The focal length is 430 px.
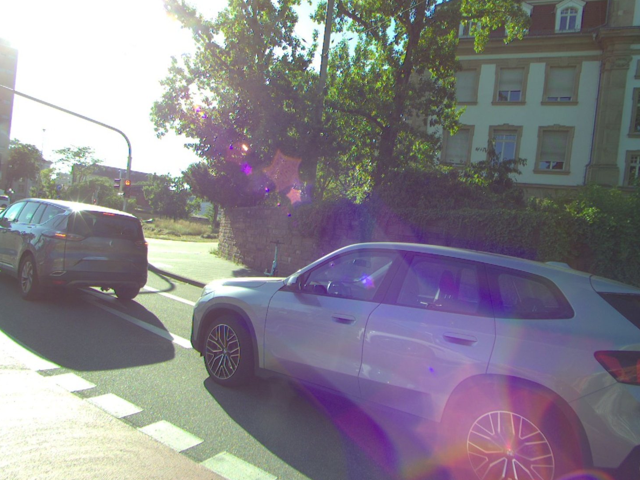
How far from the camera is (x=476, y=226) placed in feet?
32.9

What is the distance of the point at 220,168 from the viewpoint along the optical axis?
20777mm

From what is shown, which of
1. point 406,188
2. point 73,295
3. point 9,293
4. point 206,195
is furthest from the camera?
point 206,195

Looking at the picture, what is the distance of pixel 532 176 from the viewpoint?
94.5 ft

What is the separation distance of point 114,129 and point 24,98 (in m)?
3.69

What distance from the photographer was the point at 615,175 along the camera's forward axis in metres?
26.5

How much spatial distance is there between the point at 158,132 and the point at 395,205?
878 centimetres

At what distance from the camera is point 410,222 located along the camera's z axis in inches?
443

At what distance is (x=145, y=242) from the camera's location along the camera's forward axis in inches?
306

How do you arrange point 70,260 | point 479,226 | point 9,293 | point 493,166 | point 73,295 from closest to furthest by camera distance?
1. point 70,260
2. point 9,293
3. point 73,295
4. point 479,226
5. point 493,166

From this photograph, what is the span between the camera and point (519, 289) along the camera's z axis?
415 cm

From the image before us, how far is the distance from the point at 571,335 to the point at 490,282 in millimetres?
607

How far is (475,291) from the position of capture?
3338 millimetres

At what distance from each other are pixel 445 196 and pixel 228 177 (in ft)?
41.2

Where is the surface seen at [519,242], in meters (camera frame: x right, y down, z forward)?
(4.27, 0.05, 9.42)

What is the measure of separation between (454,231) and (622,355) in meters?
7.98

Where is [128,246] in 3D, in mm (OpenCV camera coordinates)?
(-3302, 103, 7418)

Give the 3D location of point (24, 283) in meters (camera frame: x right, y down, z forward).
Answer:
(-4.96, 0.71, 7.17)

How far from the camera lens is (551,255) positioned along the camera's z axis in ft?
29.7

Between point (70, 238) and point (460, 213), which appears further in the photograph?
point (460, 213)

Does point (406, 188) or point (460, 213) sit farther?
point (406, 188)

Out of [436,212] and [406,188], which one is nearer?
[436,212]

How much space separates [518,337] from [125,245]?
21.2 ft
